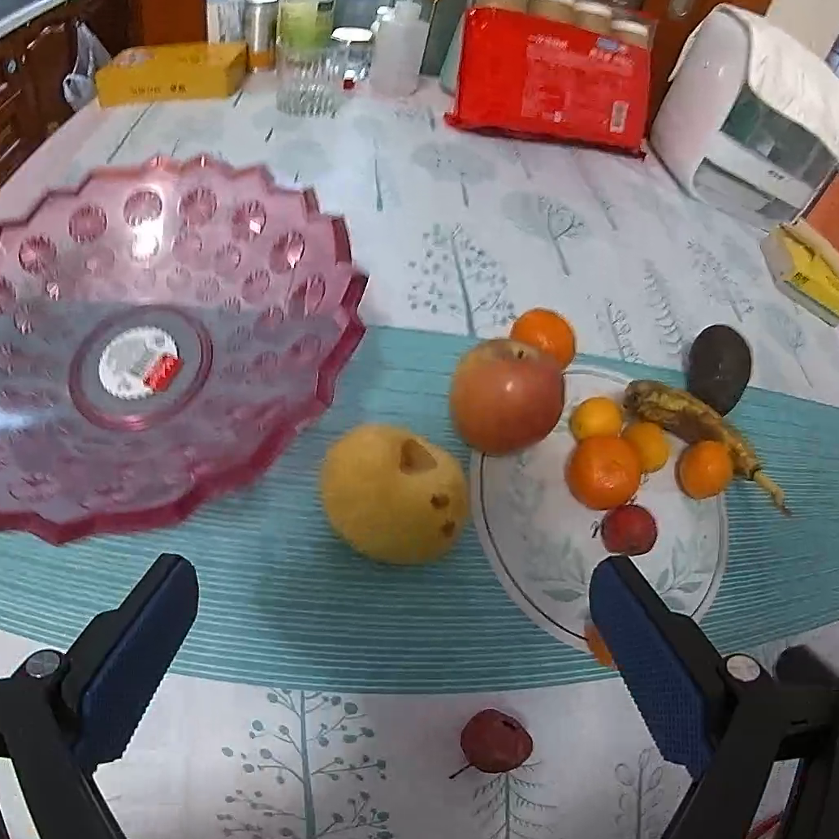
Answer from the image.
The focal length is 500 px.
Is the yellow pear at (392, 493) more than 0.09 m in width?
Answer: no
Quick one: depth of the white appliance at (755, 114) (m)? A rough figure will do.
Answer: 0.41 m
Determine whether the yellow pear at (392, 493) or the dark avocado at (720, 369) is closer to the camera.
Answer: the yellow pear
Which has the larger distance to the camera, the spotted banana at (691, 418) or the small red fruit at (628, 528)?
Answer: the spotted banana
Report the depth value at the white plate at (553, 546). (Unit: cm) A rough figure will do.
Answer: 27 cm
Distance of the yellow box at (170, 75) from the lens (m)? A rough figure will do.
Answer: 0.45 m
